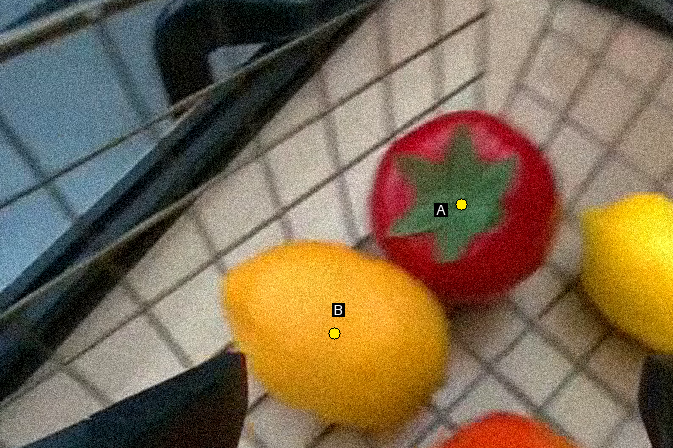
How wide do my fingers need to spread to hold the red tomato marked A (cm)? About 6.8 cm
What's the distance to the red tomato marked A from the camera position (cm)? About 18.3 cm
